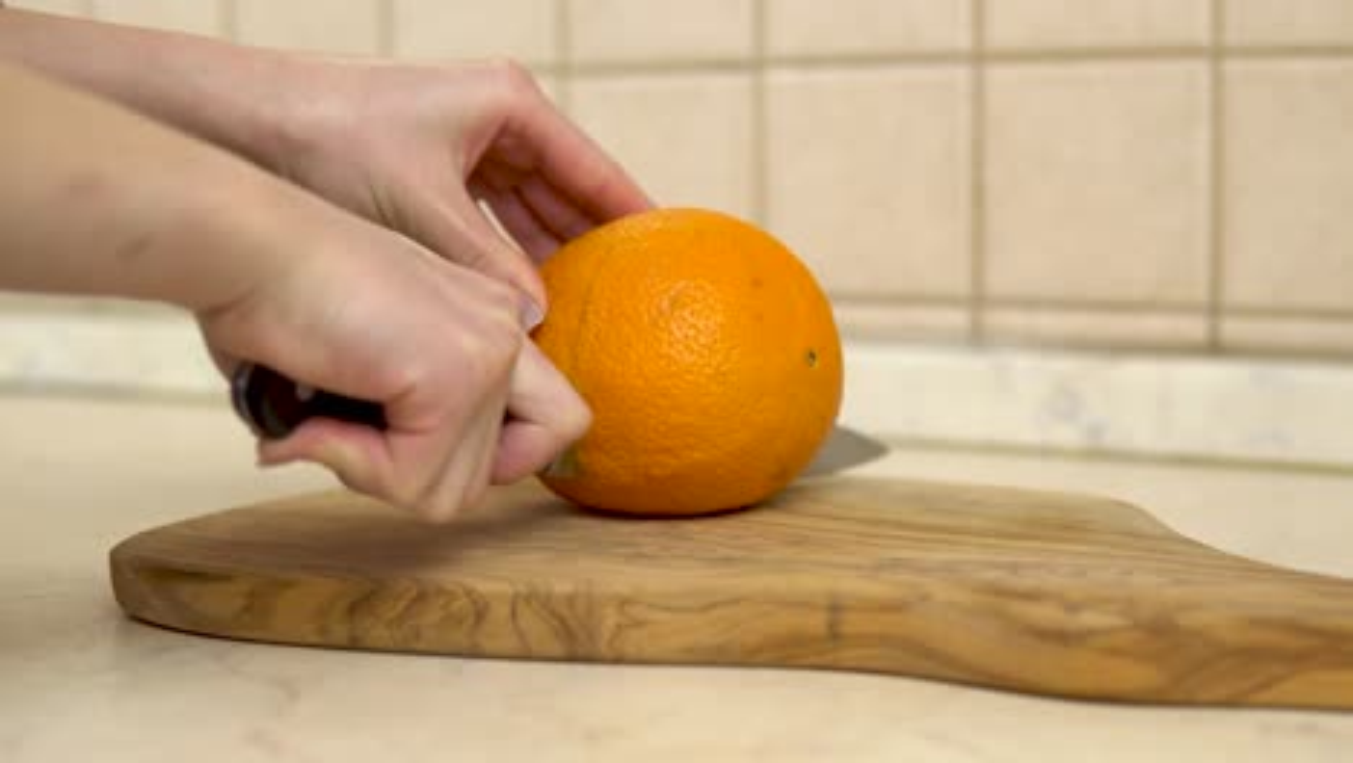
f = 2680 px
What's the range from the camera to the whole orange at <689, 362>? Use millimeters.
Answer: 773 millimeters
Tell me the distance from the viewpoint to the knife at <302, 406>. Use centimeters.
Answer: 69.6 centimeters
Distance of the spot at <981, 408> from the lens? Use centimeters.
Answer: 103.5 centimeters
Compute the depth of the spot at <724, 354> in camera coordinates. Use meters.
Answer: 0.774 meters
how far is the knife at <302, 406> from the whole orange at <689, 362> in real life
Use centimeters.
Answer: 12.7 centimeters
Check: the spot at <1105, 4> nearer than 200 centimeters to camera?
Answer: yes
